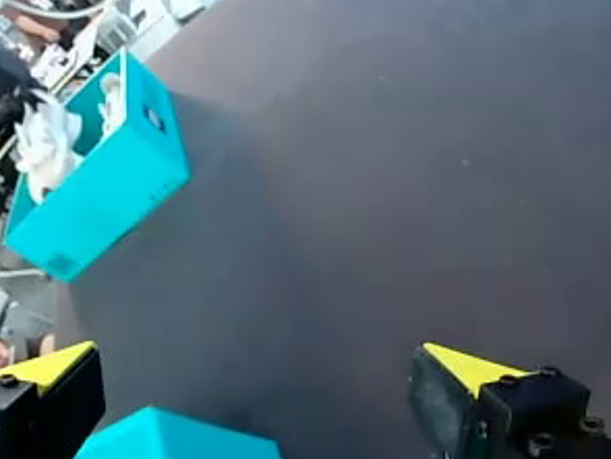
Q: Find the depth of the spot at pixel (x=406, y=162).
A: Approximately 43.9 cm.
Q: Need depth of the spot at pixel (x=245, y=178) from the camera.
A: I'd say 56.4 cm.
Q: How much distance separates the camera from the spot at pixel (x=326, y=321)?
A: I'd say 39.3 cm.
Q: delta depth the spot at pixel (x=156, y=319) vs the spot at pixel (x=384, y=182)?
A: It's 6.8 cm farther away.
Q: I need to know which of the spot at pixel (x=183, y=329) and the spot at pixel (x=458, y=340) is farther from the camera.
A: It's the spot at pixel (x=183, y=329).
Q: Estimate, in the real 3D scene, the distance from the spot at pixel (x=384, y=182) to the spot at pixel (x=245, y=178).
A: ~20.2 cm
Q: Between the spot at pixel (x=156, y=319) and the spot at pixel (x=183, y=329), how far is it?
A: About 5.3 cm.
